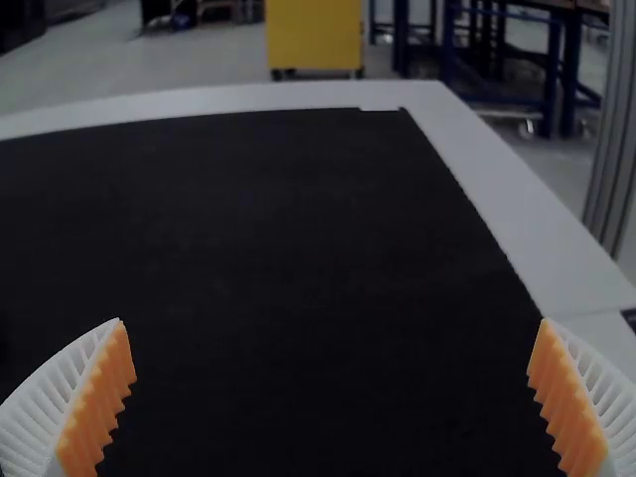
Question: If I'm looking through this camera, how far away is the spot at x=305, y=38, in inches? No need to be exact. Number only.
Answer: 164

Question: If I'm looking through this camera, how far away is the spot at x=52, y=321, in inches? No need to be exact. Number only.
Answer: 16

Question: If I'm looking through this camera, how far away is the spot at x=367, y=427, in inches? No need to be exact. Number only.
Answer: 13

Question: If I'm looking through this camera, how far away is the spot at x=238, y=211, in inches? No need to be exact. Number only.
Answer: 23

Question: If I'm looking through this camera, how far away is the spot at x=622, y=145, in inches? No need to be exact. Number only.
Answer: 36

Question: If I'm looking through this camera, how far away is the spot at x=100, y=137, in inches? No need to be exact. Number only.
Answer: 32

